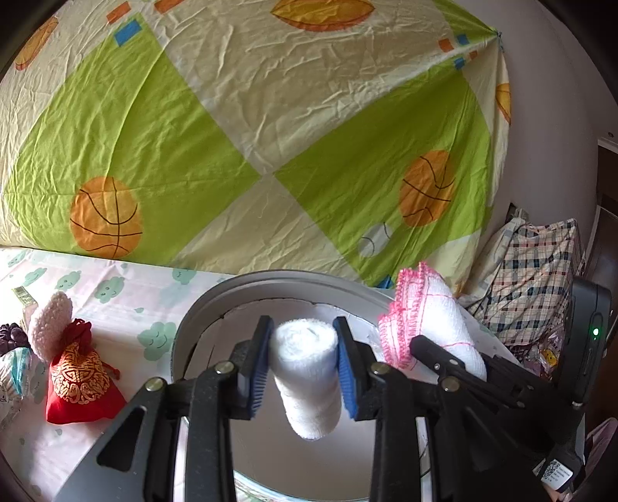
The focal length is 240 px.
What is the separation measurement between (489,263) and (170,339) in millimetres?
702

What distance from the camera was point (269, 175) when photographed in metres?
0.31

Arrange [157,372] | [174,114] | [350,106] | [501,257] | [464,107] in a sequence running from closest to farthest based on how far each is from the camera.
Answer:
[157,372]
[174,114]
[350,106]
[464,107]
[501,257]

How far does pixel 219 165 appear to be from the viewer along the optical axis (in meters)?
0.28

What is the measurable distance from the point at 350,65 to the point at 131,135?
31.8 centimetres

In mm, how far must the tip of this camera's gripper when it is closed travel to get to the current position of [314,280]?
188

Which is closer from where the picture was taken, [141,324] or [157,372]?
[157,372]

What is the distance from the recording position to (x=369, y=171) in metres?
0.36

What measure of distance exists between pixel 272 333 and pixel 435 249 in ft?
1.52

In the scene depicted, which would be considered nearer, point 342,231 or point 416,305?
point 416,305

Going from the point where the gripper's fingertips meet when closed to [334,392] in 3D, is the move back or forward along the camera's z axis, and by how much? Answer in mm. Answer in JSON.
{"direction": "back", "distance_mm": 21}

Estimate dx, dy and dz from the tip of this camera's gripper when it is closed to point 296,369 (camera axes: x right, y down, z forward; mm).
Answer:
(-2, 12, -34)

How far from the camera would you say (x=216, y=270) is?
38.2 centimetres

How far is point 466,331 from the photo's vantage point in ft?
0.50

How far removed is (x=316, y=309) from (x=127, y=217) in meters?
0.31

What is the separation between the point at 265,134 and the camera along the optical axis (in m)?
0.28

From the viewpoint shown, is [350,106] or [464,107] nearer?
[350,106]

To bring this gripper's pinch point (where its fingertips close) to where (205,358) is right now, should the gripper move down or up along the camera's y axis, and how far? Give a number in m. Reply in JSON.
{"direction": "down", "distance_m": 0.060}

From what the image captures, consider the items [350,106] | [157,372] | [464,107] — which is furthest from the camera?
[464,107]

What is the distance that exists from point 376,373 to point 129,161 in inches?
13.85

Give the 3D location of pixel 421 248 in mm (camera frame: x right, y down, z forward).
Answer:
(248, -32, 444)

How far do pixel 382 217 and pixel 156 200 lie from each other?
14.45 inches

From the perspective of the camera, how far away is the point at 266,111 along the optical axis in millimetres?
259

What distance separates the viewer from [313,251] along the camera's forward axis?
406 mm

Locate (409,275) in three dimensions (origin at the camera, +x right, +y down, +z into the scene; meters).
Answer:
(0.096, 0.011, 0.197)

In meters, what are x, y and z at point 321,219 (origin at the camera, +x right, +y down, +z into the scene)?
(0.032, -0.073, 0.383)

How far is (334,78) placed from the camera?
0.828ft
